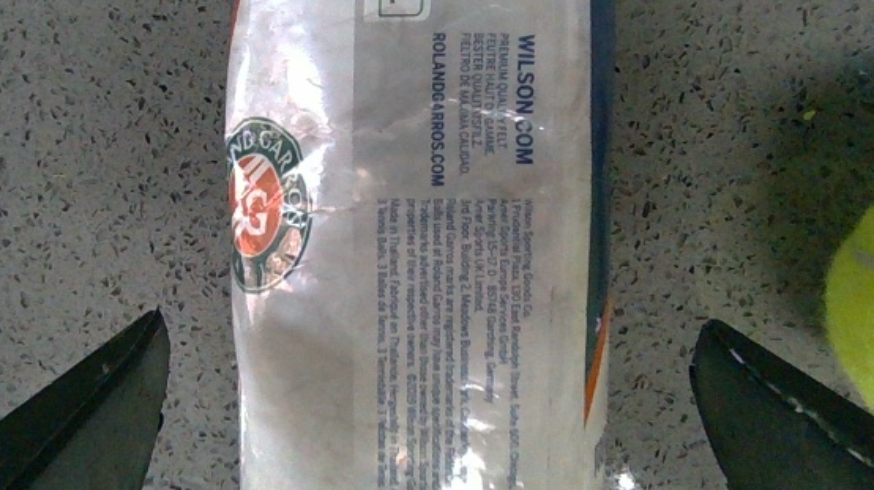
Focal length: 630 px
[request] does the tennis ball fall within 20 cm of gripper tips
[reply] Yep
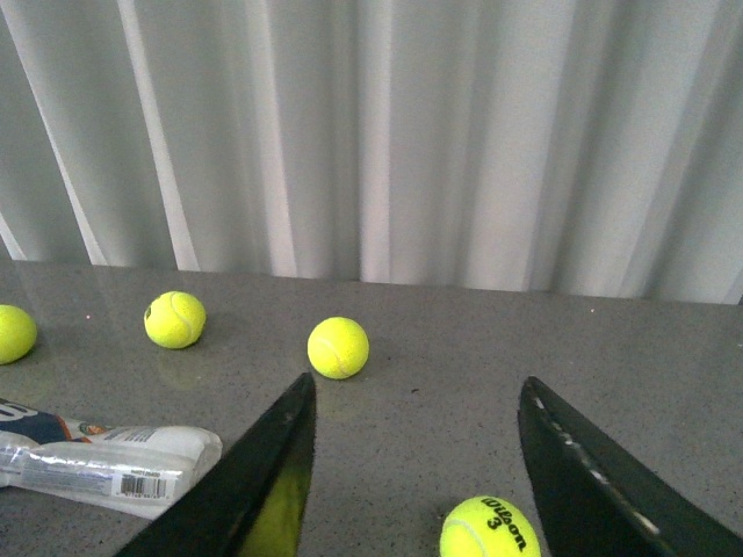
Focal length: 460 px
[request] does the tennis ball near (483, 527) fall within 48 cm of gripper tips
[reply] Yep
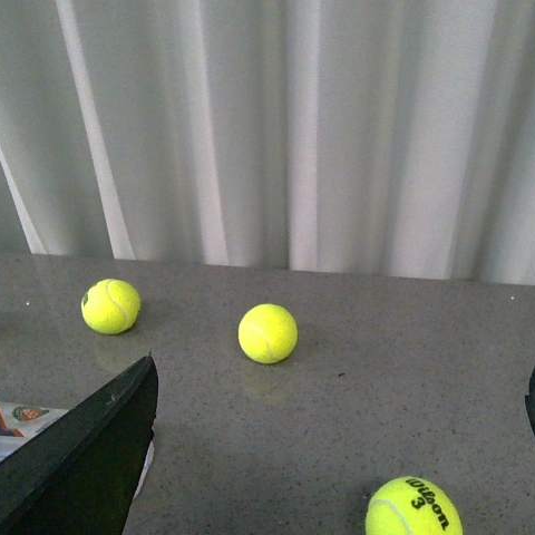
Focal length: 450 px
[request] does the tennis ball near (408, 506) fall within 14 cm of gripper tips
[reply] Nope
